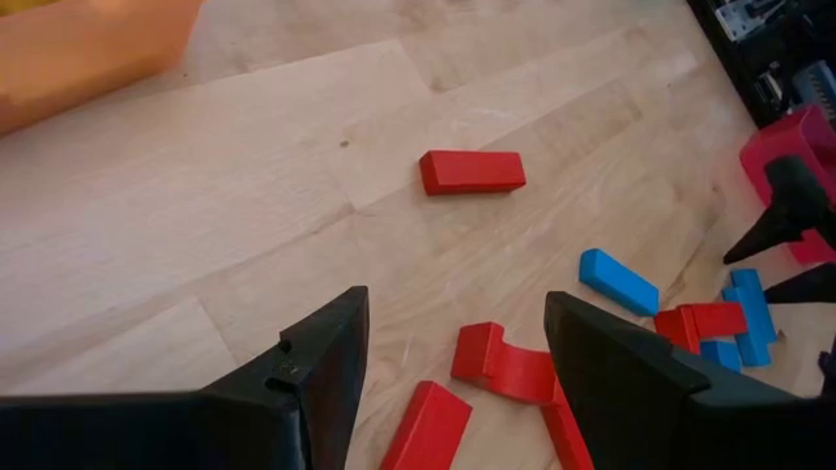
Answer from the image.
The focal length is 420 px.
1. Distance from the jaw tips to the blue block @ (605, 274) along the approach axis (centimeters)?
19.2
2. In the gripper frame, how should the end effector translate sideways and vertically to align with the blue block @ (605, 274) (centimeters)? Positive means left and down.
(-12.7, 7.7)
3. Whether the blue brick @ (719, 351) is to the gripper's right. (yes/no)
yes
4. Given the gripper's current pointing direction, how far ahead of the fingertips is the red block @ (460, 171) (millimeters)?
171
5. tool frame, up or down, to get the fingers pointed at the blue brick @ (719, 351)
down
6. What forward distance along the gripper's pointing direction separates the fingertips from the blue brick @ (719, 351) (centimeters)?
19.3
